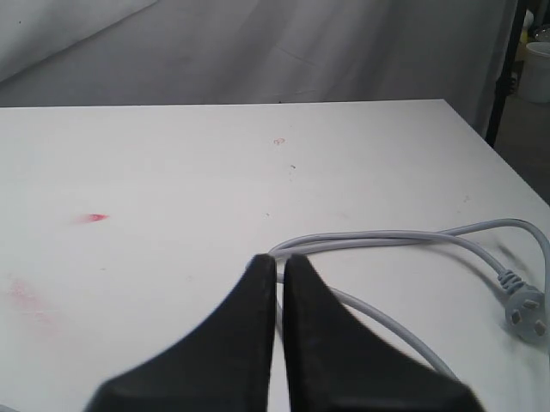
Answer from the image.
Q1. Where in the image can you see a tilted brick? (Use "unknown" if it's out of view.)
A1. unknown

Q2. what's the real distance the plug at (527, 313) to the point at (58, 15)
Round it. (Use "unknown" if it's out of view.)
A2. 0.90 metres

